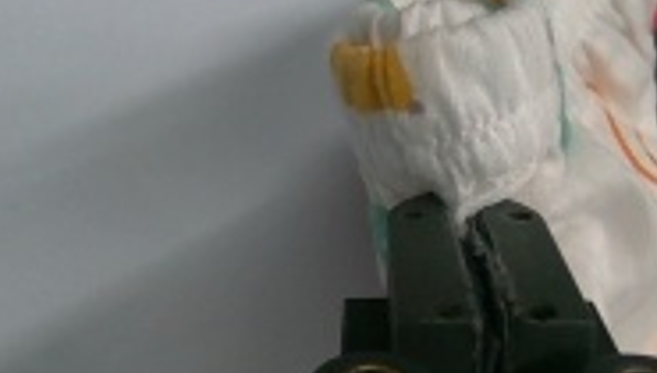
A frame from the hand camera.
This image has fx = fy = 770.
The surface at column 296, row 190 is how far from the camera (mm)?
Around 167 millimetres.
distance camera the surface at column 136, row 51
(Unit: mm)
Around 171 millimetres.
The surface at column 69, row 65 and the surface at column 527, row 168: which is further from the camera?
The surface at column 69, row 65.
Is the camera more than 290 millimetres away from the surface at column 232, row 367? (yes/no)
No.
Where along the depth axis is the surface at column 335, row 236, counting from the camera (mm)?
Around 164 millimetres.
